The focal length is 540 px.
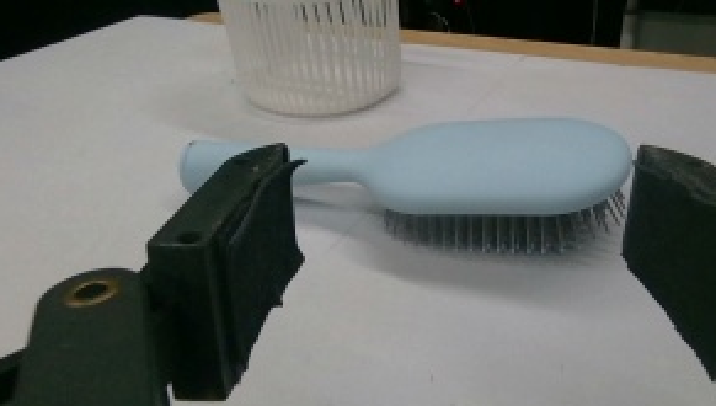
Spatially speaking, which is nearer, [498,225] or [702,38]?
[498,225]

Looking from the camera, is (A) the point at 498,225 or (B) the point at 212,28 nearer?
(A) the point at 498,225

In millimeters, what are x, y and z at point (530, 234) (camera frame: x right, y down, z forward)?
(76, 14, 231)

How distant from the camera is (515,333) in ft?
0.643

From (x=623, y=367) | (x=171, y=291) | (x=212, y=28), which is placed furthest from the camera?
(x=212, y=28)

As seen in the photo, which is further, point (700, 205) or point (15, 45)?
point (15, 45)

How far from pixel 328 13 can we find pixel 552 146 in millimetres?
177

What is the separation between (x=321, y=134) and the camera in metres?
0.352

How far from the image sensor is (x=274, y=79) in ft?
1.206

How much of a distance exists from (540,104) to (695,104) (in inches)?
3.89

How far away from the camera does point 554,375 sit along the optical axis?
180 mm

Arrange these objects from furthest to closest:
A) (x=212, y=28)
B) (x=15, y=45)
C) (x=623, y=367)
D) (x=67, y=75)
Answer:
(x=15, y=45), (x=212, y=28), (x=67, y=75), (x=623, y=367)

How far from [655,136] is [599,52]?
209mm

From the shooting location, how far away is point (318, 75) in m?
0.349

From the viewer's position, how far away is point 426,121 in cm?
35.0

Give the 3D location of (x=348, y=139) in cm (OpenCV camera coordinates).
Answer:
(-0.5, -4.1, 34.1)

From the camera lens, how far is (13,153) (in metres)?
0.384

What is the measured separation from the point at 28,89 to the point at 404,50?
1.085 ft

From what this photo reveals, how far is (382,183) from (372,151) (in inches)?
1.00

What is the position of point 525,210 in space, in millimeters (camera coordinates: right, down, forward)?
(66, 3, 206)

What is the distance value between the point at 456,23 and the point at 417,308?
1886 mm

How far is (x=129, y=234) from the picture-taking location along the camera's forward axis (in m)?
0.283

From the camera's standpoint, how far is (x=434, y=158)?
0.229 metres
